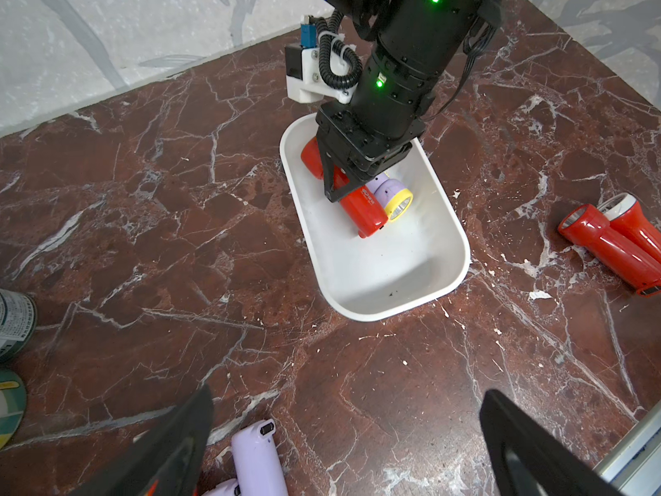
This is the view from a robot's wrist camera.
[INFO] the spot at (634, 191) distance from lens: 38.2cm
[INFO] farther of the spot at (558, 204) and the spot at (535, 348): the spot at (558, 204)
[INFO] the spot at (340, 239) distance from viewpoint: 35.8cm
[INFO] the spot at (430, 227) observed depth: 34.3cm
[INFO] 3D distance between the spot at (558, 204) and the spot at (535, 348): 19.8cm
